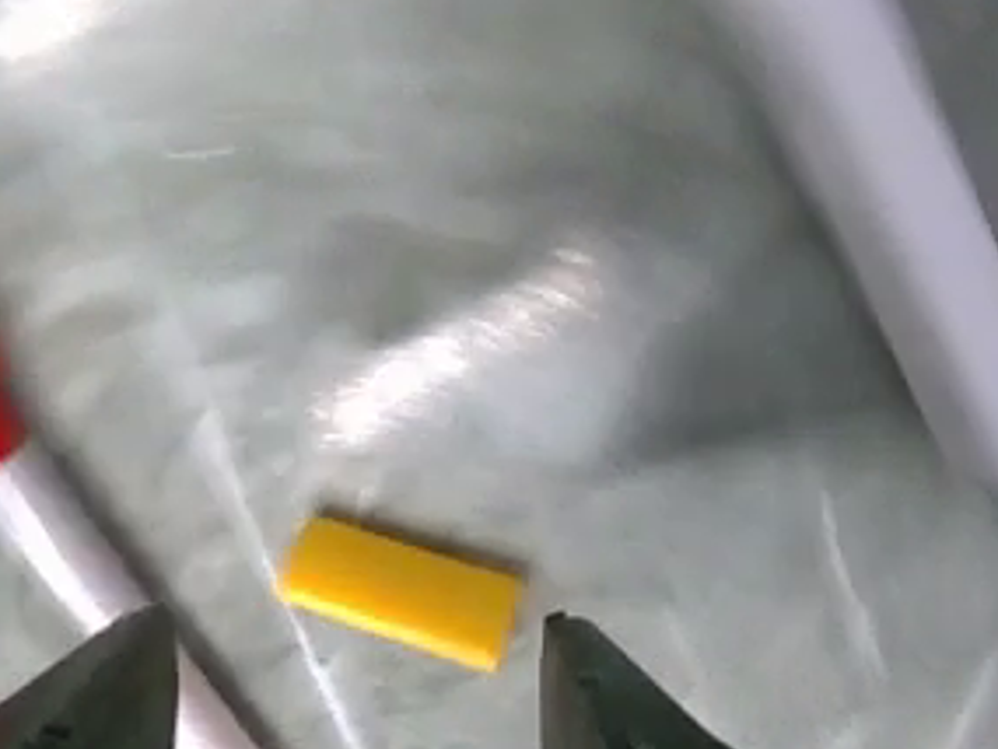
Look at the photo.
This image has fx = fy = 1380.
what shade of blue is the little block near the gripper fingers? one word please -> yellow
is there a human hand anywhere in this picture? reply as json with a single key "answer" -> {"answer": "no"}
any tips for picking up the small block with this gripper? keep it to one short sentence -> line the fingers up on either side of it and close gently so it doesn't slide on the shiny surface.
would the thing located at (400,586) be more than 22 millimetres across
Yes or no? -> No
